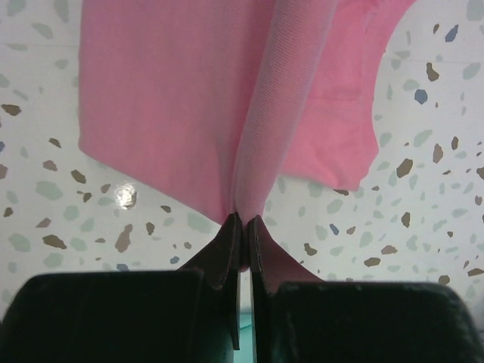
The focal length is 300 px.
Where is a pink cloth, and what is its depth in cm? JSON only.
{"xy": [195, 96], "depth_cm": 21.4}
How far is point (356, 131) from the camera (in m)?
0.28
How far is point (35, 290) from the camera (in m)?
0.03
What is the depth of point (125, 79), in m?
0.22
